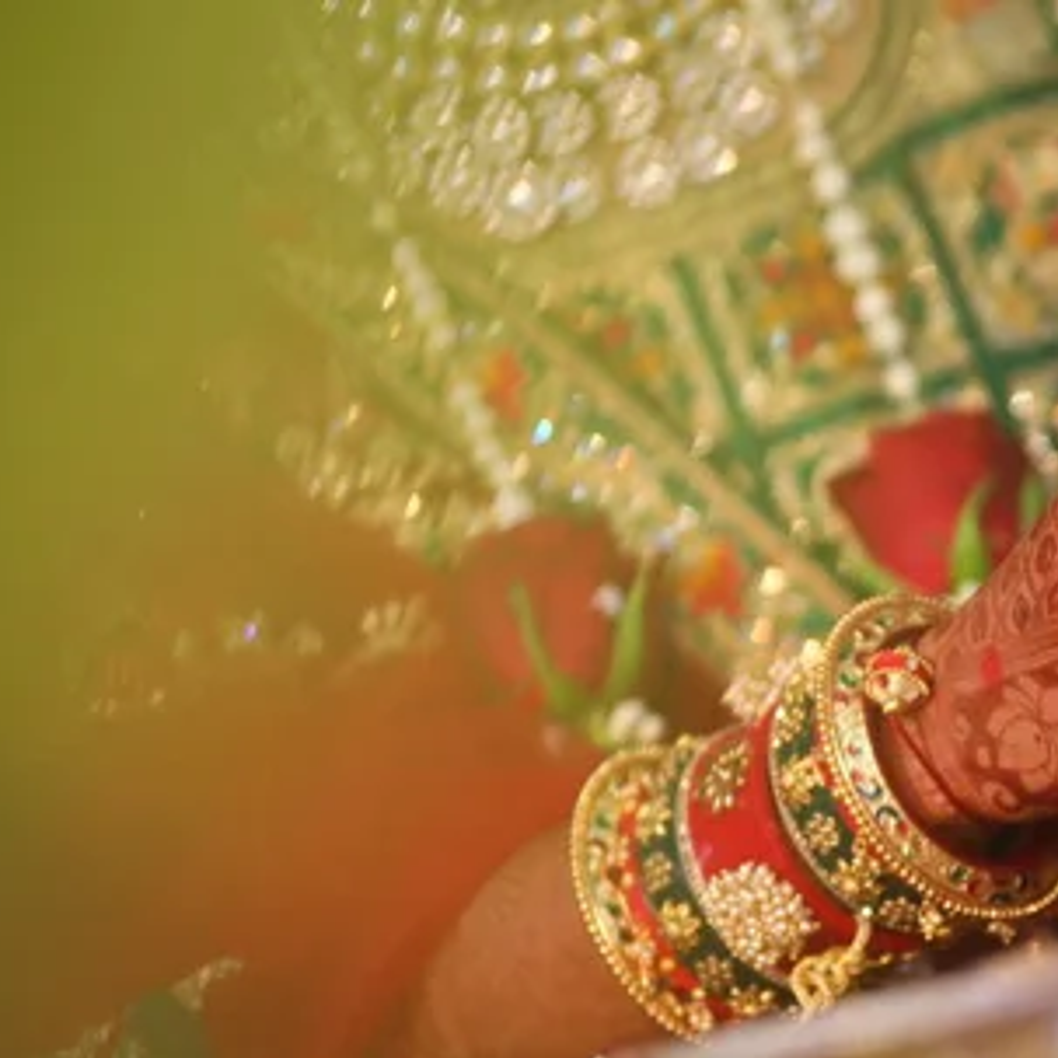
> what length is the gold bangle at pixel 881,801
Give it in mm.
Around 69 mm.
